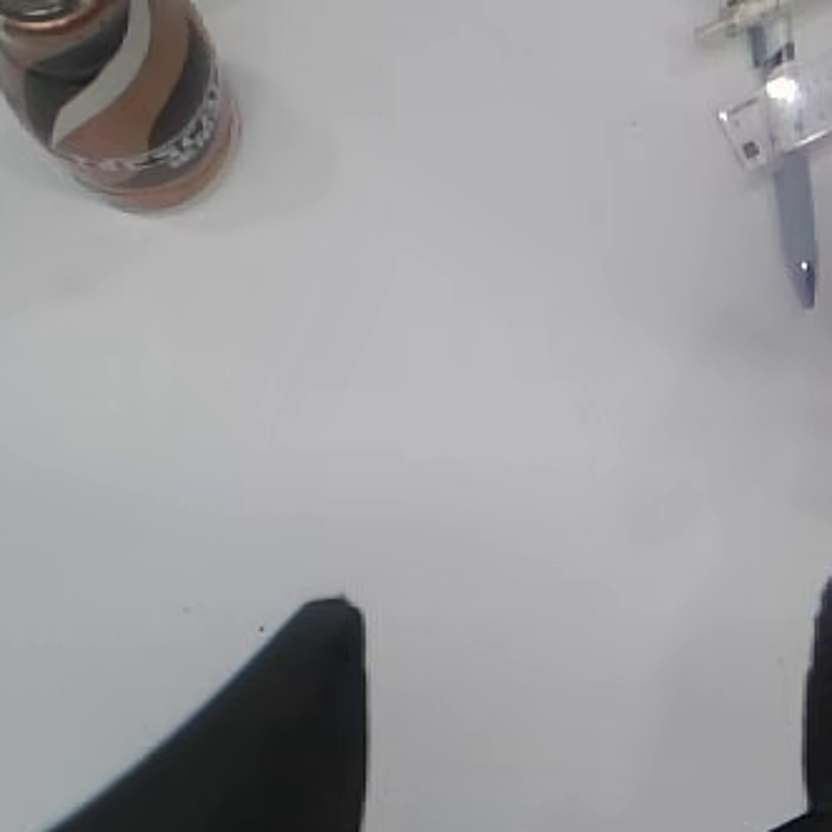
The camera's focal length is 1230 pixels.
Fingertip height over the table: 30.0 centimeters
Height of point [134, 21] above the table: 11.4 centimeters
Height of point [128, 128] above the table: 8.3 centimeters
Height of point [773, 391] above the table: 0.0 centimeters
